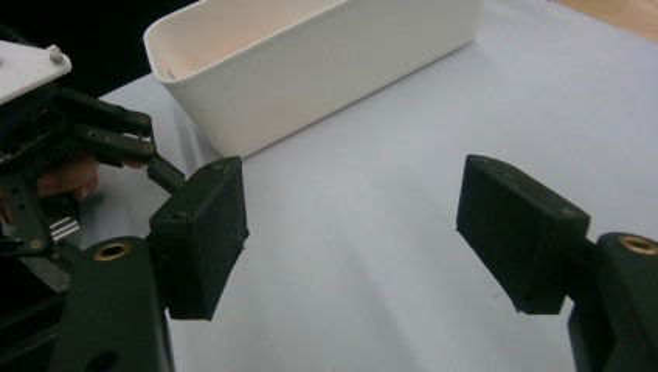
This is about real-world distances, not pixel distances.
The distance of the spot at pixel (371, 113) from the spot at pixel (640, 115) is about 7.7 inches.
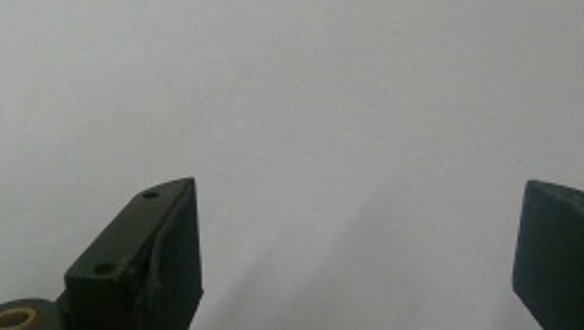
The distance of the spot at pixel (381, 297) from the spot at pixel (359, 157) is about 1.7 inches.
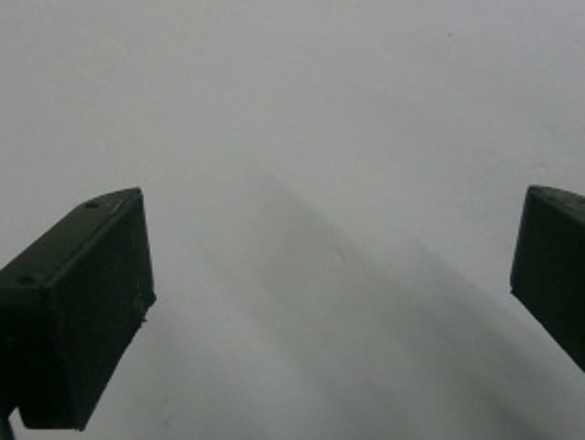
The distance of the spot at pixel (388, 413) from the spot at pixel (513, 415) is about 1.2 inches.
